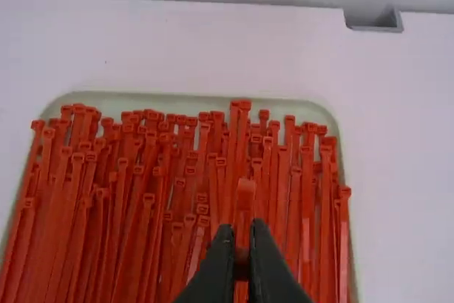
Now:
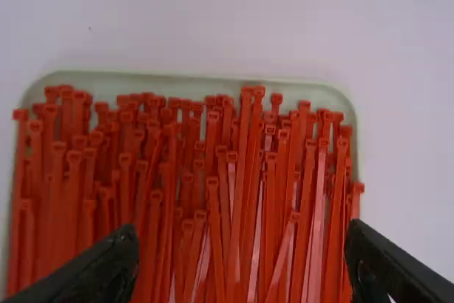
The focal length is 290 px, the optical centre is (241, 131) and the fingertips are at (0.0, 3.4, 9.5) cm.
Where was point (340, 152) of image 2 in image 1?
[324, 159]
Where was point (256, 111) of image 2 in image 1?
[243, 122]
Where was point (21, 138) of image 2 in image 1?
[34, 145]
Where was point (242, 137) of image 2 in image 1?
[231, 145]
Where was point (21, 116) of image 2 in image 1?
[37, 126]
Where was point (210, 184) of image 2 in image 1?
[200, 188]
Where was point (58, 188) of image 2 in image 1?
[59, 188]
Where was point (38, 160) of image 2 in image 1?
[46, 164]
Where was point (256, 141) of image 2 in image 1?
[244, 149]
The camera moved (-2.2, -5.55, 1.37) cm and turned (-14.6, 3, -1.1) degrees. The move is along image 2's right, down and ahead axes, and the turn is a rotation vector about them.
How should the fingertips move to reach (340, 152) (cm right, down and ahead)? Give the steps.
Match in image 1: (324, 159)
Lens distortion: small
Without the rotation = (324, 159) rotated by (14.6, -3, 1.1) degrees = (308, 86)
Disparity in y = 86 - 152 = -66 px
Pixels from centre = 86 - 131 = -45 px
Depth = (focal length * move down - pixels from centre * move ahead) / disparity = (290 * (-5.55) - (-45) * 1.37) / (-66) = (-1609.5 - (-61.65)) / (-66) = -1547.85 / (-66) = 23.5 cm
Right of the camera = (x - centre x) * depth / focal length = (340 - 241) * 23.5 / 290 = 8.0 cm
Down from the camera = (y - centre y) * depth / focal length = (152 - 131) * 23.5 / 290 = 1.7 cm
Offset = (right, down, depth) - fingertips = (8.0, 1.7, 23.5) - (0.0, 3.4, 9.5) = (8.0, -1.7, 14.0) cm
Between the fingers? no
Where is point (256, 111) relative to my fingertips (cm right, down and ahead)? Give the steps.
Match in image 1: (243, 122)
Lens distortion: small
Without the rotation = (243, 122) rotated by (14.6, -3, 1.1) degrees = (228, 46)
Disparity in y = 46 - 111 = -65 px
Pixels from centre = 46 - 131 = -85 px
Depth = (focal length * move down - pixels from centre * move ahead) / disparity = (290 * (-5.55) - (-85) * 1.37) / (-65) = (-1609.5 - (-116.45)) / (-65) = -1493.05 / (-65) = 23.0 cm
Right of the camera = (x - centre x) * depth / focal length = (256 - 241) * 23.0 / 290 = 1.2 cm
Down from the camera = (y - centre y) * depth / focal length = (111 - 131) * 23.0 / 290 = -1.6 cm
Offset = (right, down, depth) - fingertips = (1.2, -1.6, 23.0) - (0.0, 3.4, 9.5) = (1.2, -5.0, 13.5) cm
Between the fingers? no
